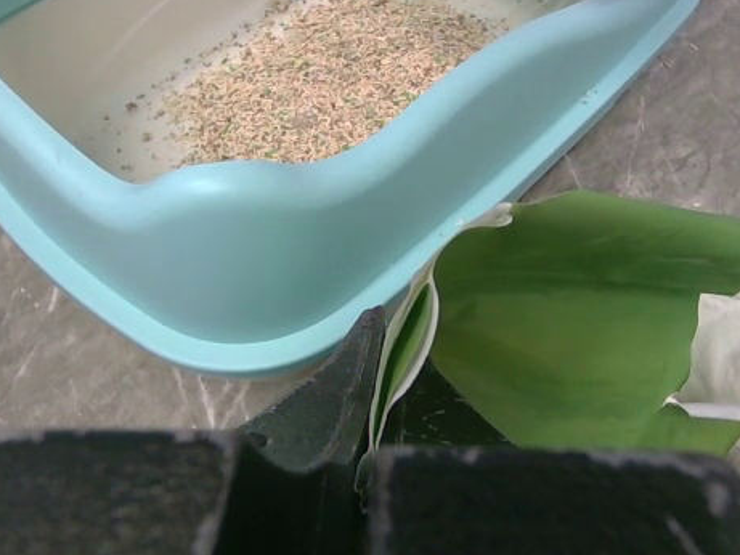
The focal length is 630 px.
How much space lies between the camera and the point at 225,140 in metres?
0.468

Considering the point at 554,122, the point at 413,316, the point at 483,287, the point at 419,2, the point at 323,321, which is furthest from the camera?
the point at 419,2

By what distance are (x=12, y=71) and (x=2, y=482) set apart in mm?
450

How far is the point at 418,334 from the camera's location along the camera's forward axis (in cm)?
12.0

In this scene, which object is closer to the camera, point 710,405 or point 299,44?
point 710,405

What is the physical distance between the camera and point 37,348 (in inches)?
15.80

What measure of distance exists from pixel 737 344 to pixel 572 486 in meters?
0.190

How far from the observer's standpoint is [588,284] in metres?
0.147

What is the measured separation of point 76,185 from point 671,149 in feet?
1.335

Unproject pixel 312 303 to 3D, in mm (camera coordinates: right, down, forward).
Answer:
(-25, 12, 286)

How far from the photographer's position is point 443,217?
0.319 metres

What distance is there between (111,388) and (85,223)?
0.500 feet

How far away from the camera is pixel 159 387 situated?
387 mm

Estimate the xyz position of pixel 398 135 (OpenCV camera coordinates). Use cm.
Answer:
(1.3, -6.1, 26.8)

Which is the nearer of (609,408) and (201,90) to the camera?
(609,408)

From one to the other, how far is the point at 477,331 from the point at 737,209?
0.376m

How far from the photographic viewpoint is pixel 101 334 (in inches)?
15.92

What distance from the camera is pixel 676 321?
15.3 centimetres

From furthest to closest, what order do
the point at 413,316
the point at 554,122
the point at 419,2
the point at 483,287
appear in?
the point at 419,2 → the point at 554,122 → the point at 483,287 → the point at 413,316

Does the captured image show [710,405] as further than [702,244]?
Yes

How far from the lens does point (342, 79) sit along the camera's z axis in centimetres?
49.1

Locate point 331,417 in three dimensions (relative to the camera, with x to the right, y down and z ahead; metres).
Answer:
(-0.005, 0.019, 0.087)

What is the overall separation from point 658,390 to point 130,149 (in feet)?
1.363
